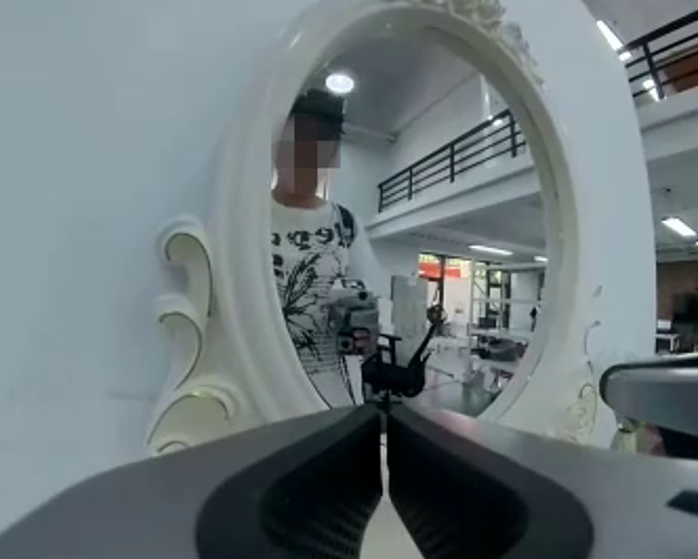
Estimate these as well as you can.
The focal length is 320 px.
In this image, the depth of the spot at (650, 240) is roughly 74.0 cm.
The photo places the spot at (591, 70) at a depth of 61.0 cm.
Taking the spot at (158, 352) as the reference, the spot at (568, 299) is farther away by 15.6 cm.
